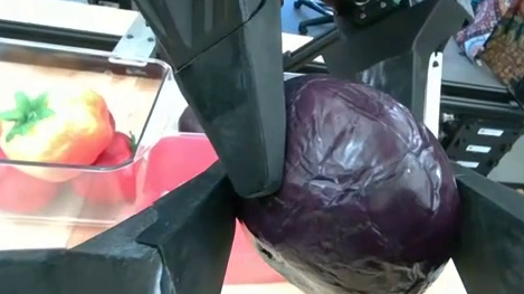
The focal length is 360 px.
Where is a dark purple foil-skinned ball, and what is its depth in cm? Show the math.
Pixel: (352, 229)
Endpoints: (285, 173), (455, 236)
Size in pixels = √((455 - 285)² + (236 - 173)²) = 181 px
Real size ≈ 4.1 cm
Distance = focal length × real size / size in pixels = 360 × 4.1 / 181 = 8.2 cm
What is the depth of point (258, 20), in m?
0.080
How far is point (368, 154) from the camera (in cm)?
7.7
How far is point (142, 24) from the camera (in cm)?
57.7
